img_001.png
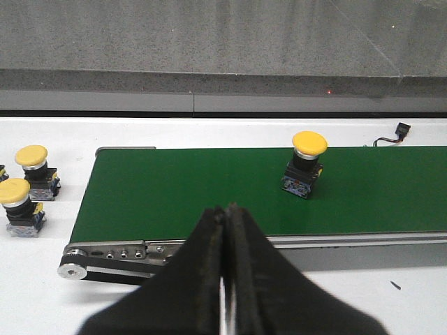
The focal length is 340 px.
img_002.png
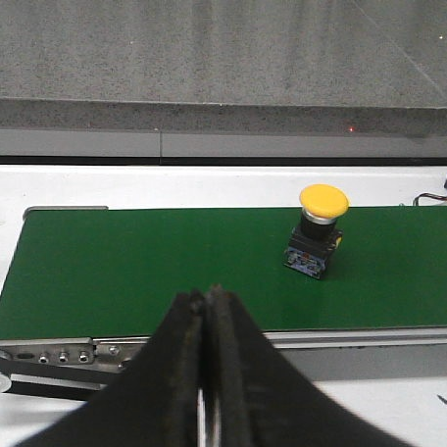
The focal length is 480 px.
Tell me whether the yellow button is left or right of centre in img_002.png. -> right
